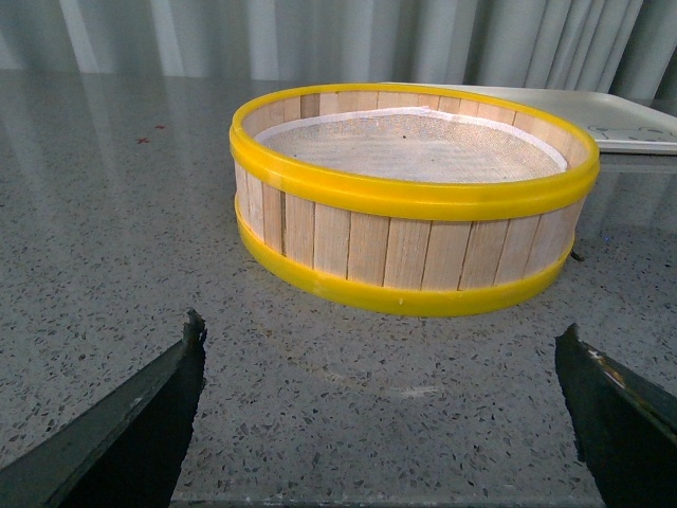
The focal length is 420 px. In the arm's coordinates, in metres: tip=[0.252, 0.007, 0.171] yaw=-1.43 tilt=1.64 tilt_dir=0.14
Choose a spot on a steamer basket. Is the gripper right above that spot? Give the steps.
Steamer basket: at (391, 246)
Where the gripper would land: (362, 502)
Offset right in the image ≈ 0.015 m
Offset up in the image ≈ 0.087 m
Image right, in the arm's axes = (cos(yaw), sin(yaw)) = (cos(-1.43), sin(-1.43)) = (0.140, -0.990)
Image up, in the arm's axes = (-sin(yaw), cos(yaw)) = (0.990, 0.140)
Move = offset right · image right + offset up · image up = 0.015 · (0.140, -0.990) + 0.087 · (0.990, 0.140) = (0.088, -0.003) m
New position = tip + move = (0.252, 0.007) + (0.088, -0.003) = (0.340, 0.004) m
Length of the move = √(0.088² + (-0.003)²) = 0.088 m
Lined up (within 0.02 m)? 0.088 ≥ 0.02, so no
